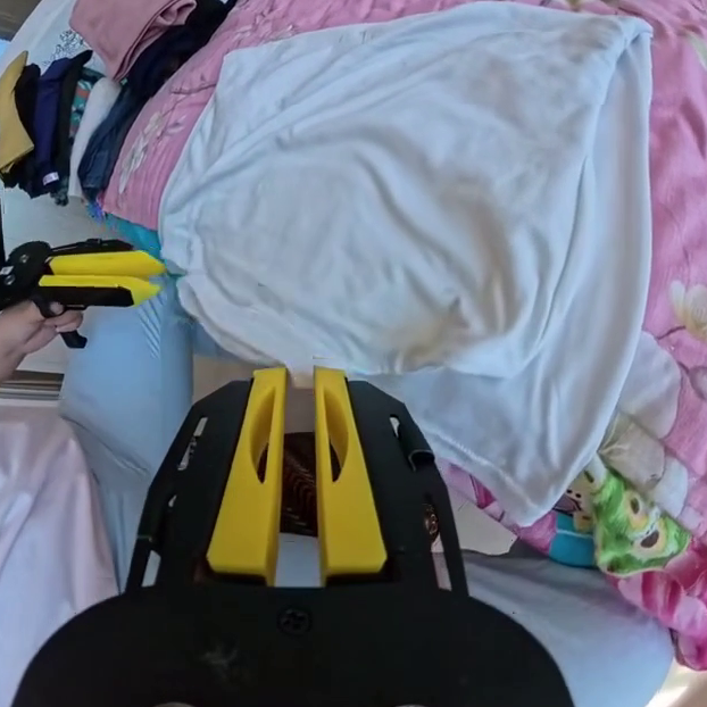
<question>Please determine whether the spot at <130, 99> is closer to the camera than the spot at <506, 313>. Return a boolean.</question>
<answer>false</answer>
<question>So how far is the spot at <342, 605> from the spot at <342, 484>? I need it in centimetres.</question>
<answer>3.1 cm</answer>
<question>Given the spot at <532, 394> and the spot at <342, 605>, return the one farther from the camera.</question>
<answer>the spot at <532, 394></answer>
<question>What depth would a depth sensor at the camera report for the spot at <342, 484>? I need it in centimetres.</question>
<answer>7.3 cm</answer>
<question>I'd like the distance from the camera to the spot at <172, 307>. I need it in centimetres.</question>
<answer>42.0 cm</answer>
